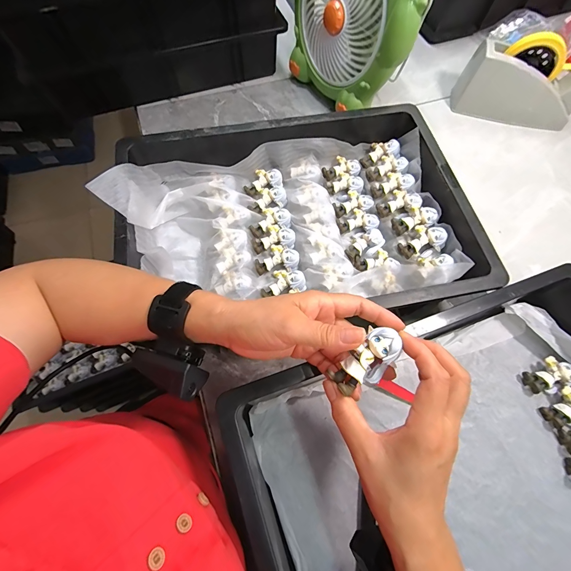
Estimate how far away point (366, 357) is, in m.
0.216
